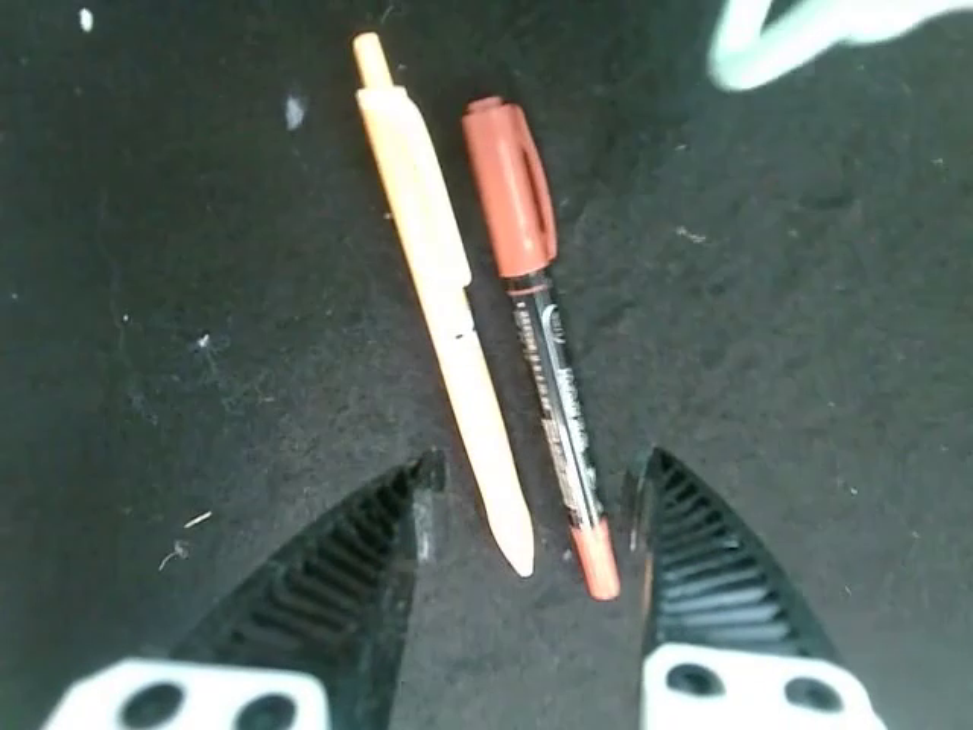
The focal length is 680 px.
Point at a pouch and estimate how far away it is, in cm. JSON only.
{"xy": [805, 32], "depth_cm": 17.8}
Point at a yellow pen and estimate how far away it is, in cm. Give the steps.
Position in the image: (441, 289)
Opposite edges: (367, 32), (530, 574)
Size in the image = √((530 − 367)² + (574 − 32)²) = 566 px
Real size ≈ 15.6 cm
Depth = focal length × real size / size in the image = 680 × 15.6 / 566 = 18.7 cm
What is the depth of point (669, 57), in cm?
17.6
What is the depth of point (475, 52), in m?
0.170
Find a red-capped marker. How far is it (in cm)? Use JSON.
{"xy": [540, 349], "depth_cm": 18.8}
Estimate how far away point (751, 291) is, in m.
0.196
